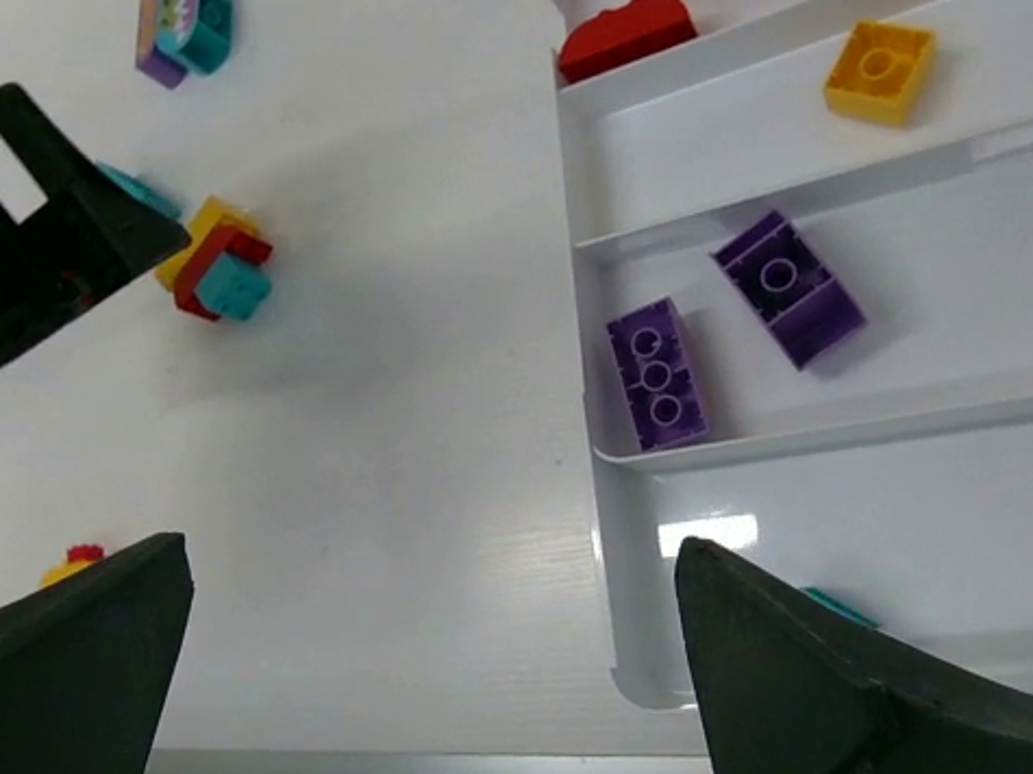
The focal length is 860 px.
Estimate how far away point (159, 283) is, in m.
0.530
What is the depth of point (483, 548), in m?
0.427
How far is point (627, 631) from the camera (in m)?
0.358
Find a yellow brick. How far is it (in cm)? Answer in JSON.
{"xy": [881, 72], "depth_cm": 34.9}
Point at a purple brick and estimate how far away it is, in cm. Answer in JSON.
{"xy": [803, 305], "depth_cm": 32.6}
